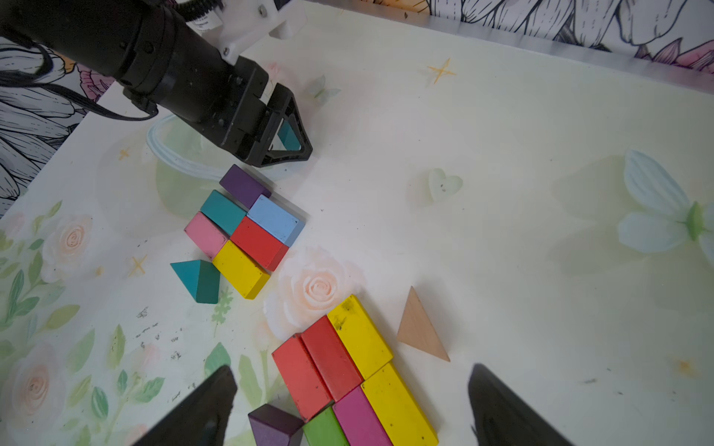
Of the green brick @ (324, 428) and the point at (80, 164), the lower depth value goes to the green brick @ (324, 428).
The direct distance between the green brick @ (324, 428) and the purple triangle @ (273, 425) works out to 0.040 m.
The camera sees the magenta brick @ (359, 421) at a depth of 0.195 m.
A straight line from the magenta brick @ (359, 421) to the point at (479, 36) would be 0.388 m long.
